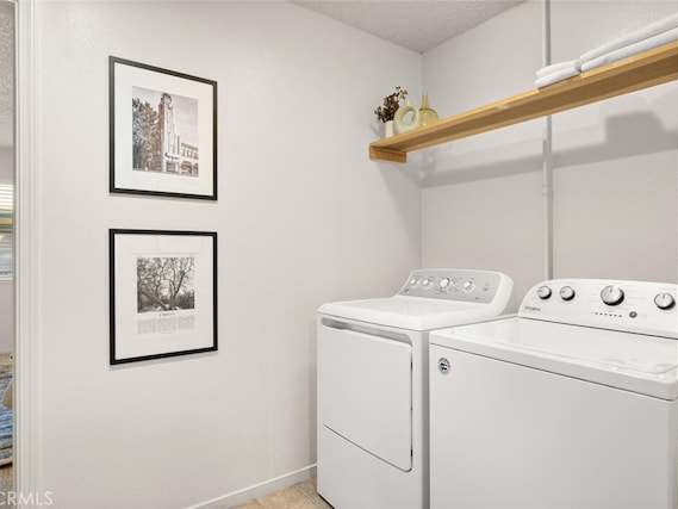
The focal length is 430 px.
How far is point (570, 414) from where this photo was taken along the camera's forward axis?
1.07m

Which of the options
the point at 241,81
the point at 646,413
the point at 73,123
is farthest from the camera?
the point at 241,81

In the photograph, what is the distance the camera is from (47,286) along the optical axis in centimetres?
155

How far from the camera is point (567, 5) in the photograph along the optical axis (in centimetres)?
194

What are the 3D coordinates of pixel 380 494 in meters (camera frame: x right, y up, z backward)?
(0.16, -0.92, -1.66)

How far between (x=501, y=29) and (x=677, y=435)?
6.65ft

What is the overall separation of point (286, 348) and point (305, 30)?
5.26 feet

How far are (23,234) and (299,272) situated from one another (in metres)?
1.13

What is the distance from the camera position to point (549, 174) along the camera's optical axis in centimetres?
202

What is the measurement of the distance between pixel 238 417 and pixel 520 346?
4.38ft

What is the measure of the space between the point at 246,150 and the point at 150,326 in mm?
876

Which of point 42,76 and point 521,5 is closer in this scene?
point 42,76

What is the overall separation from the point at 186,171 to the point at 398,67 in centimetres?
145

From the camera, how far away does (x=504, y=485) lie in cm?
121

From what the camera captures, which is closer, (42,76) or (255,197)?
(42,76)

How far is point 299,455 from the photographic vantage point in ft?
7.13

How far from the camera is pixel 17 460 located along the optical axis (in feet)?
5.01

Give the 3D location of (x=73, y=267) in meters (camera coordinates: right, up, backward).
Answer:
(-0.98, -0.05, -1.60)

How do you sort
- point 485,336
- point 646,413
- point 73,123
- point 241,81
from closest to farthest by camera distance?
point 646,413, point 485,336, point 73,123, point 241,81

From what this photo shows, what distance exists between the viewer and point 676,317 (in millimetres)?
1324

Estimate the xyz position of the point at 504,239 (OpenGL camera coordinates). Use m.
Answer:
(0.85, 0.08, -2.22)

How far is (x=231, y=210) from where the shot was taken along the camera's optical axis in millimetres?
1962

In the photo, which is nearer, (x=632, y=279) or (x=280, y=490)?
(x=632, y=279)
